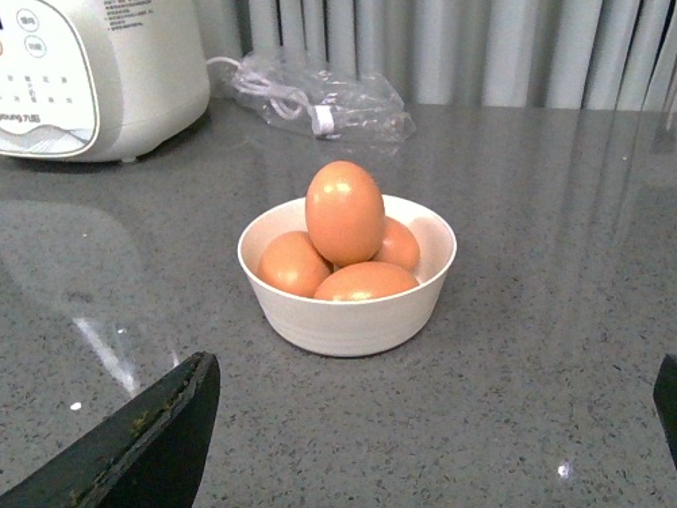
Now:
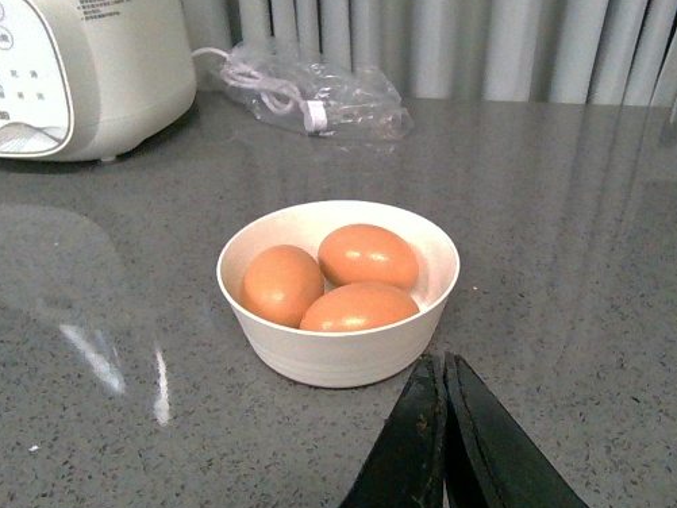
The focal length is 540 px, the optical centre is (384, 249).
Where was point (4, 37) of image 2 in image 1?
[38, 46]
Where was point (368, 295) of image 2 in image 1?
[373, 271]
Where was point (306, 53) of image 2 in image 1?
[313, 61]
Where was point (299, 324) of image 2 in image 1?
[312, 295]
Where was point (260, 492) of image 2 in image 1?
[278, 442]
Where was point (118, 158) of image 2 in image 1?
[137, 159]
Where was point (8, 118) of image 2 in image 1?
[39, 121]
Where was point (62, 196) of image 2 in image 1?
[87, 193]
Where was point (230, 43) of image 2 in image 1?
[241, 53]
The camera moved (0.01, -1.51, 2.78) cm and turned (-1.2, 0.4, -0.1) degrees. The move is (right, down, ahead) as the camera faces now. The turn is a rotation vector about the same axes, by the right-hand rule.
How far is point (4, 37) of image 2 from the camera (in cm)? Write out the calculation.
In image 1: (38, 46)
Lens distortion: small
Corrected for the turn = (38, 46) rotated by (1.2, -0.4, 0.1) degrees = (30, 31)
Parallax in x = 30 − 4 = 26 px
Pixels from centre = 30 − 384 = -354 px
Depth = (focal length × move right − pixels from centre × move ahead) / parallax = (540 × 0.01 − (-354) × 2.78) / 26 = (5.4 − (-984.12)) / 26 = 989.52 / 26 = 38.1 cm
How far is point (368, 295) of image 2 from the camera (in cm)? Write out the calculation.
In image 1: (373, 271)
Lens distortion: small
Corrected for the turn = (373, 271) rotated by (1.2, -0.4, 0.1) degrees = (369, 260)
Parallax in y = 260 − 295 = -35 px
Pixels from centre = 260 − 249 = 11 px
Depth = (focal length × move down − pixels from centre × move ahead) / parallax = (540 × (-1.51) − 11 × 2.78) / (-35) = (-815.4 − 30.58) / (-35) = -845.98 / (-35) = 24.2 cm
